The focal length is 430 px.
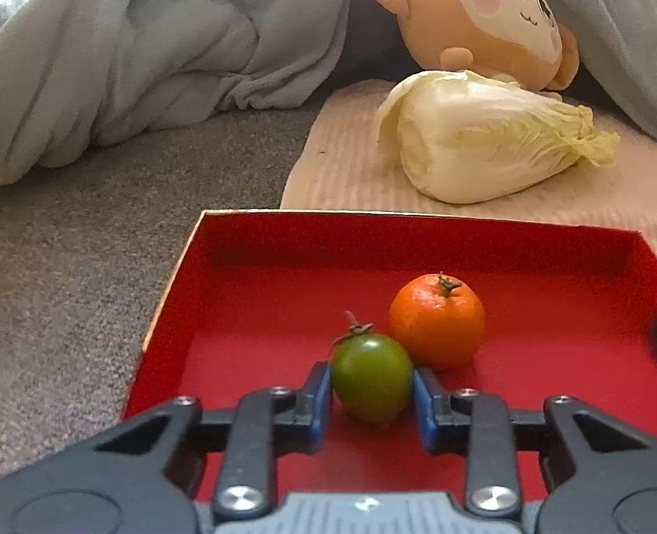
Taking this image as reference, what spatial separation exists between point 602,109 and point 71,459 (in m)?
0.539

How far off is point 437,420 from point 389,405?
4.0 cm

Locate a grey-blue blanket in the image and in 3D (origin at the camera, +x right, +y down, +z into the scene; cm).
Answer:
(100,56), at (-18.9, -16.9, 28.5)

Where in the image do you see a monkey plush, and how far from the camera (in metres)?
[478,15], 0.293 metres

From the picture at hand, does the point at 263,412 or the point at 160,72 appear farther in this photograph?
the point at 160,72

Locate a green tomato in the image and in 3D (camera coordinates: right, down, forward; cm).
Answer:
(372, 385), at (1.4, 3.9, 13.8)

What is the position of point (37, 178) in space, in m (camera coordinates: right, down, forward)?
(-0.279, -0.083, 0.338)

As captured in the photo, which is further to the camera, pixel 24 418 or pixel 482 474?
pixel 24 418

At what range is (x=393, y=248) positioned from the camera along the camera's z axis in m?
0.212

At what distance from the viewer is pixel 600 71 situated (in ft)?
1.191

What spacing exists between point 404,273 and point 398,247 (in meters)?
0.015

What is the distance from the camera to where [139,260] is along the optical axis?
0.244m

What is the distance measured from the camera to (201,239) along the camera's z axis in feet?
0.653

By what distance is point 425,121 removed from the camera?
240 mm

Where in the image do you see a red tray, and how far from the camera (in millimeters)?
(547, 259), 210 millimeters

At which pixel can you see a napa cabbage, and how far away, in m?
(485, 142), 0.237 m

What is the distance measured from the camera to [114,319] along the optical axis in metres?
0.208

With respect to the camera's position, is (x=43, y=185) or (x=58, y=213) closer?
(x=58, y=213)

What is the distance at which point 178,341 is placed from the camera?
17.3cm

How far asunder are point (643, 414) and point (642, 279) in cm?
8.0

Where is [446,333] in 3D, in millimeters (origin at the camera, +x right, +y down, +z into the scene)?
(44, 25, 158)

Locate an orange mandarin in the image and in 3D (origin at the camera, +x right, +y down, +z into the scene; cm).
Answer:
(436,319), at (4.0, 2.0, 15.9)

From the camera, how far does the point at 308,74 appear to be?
0.385m
